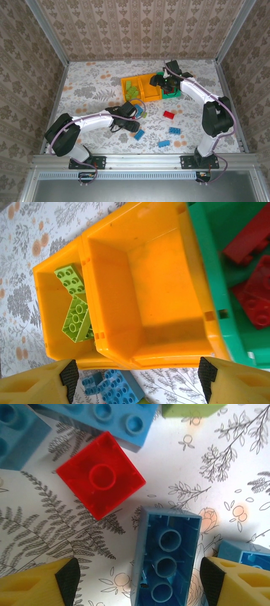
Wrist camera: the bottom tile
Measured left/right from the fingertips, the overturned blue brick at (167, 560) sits 0.017 m to the right.
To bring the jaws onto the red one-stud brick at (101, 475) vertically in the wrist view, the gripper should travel 0.049 m up.
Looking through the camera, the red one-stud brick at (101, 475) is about 0.084 m away.
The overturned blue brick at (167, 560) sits 0.101 m from the camera.
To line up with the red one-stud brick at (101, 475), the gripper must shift left.
